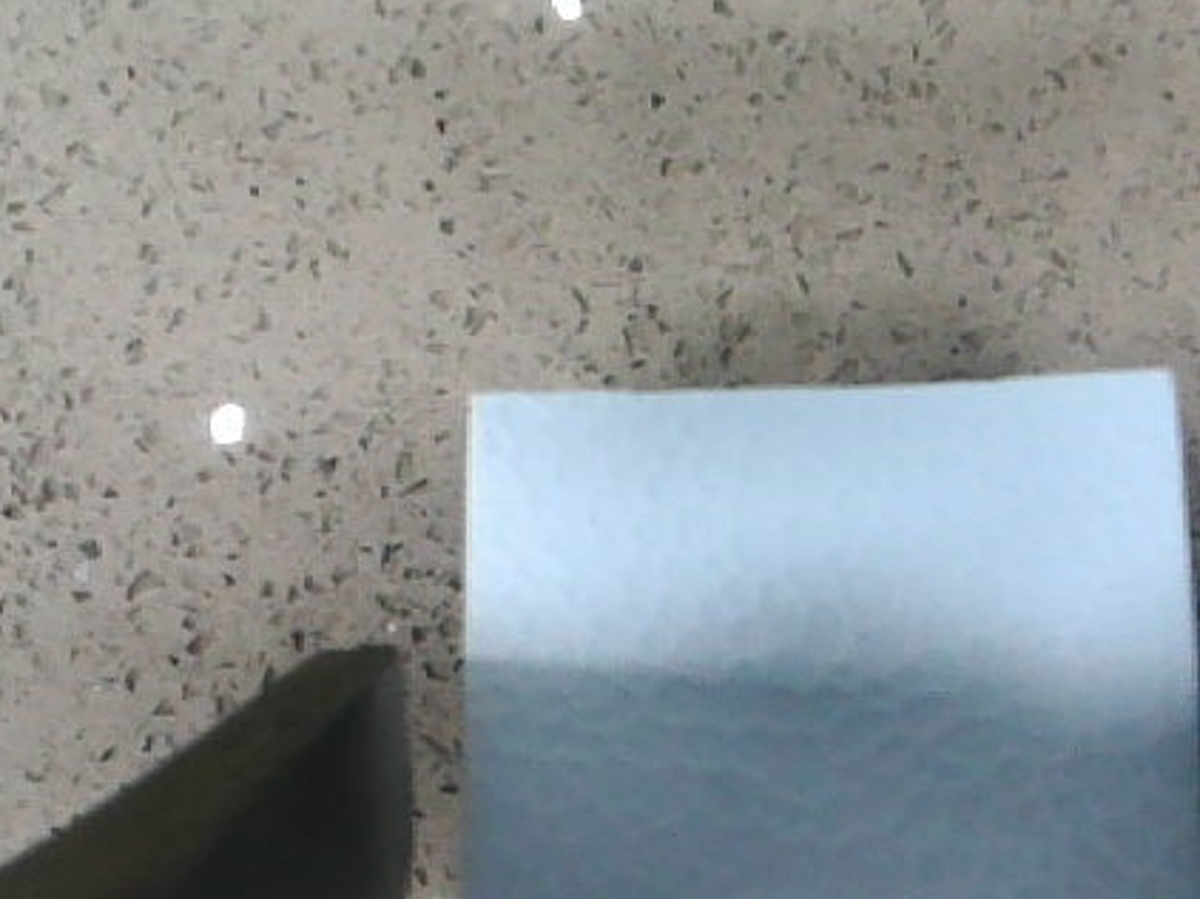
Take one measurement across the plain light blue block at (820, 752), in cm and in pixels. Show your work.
Real span ~ 5.8 cm
Opposite edges: (469, 763), (1197, 742)
Apparent span = sqrt((1197 - 469)**2 + (763 - 742)**2) = 728 px
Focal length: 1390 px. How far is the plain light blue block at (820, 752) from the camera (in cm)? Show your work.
Depth = focal length * real span / apparent span = 1390 * 5.8 / 728 = 11.1 cm
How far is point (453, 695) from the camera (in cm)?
17.3
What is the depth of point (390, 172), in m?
0.184
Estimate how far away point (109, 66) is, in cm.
18.8
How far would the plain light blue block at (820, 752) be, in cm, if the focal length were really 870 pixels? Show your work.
Depth = focal length * real span / apparent span = 870 * 5.8 / 728 = 6.9 cm
